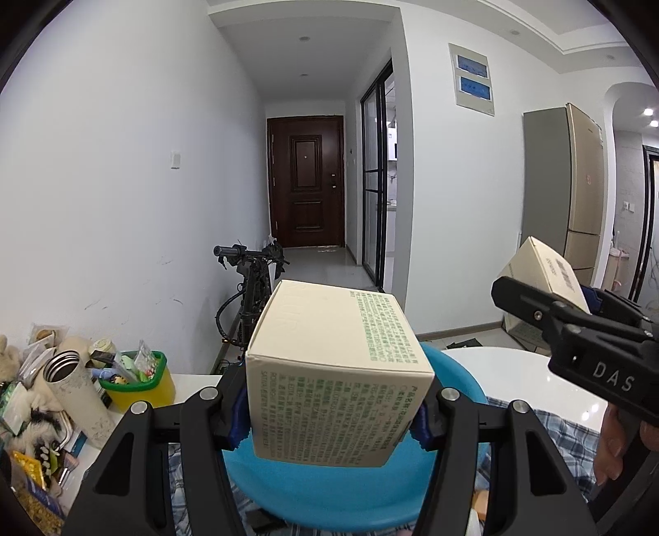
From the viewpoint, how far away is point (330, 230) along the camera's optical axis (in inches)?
162.14

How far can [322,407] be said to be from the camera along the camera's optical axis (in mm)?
66

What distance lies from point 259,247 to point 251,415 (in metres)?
3.227

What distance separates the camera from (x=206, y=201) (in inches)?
56.08

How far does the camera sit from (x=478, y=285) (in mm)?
1629

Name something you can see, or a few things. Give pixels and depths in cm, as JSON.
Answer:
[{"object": "blue basin", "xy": [329, 490], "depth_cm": 23.7}]

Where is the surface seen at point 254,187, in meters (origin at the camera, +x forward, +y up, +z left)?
(2.791, 1.078, 0.892)

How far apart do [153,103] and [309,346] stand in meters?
1.199

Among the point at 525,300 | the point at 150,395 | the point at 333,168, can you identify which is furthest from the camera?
the point at 333,168

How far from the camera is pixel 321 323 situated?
8.4cm

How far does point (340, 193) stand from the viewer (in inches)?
153.63

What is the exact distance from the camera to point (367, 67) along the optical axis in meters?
1.937

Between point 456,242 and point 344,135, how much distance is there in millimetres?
2886

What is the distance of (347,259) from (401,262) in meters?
1.988

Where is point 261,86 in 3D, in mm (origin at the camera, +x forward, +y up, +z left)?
(2527, 2513, 890)

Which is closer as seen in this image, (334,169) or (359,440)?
(359,440)

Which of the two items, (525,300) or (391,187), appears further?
(391,187)

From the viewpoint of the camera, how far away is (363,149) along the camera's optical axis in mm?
2817
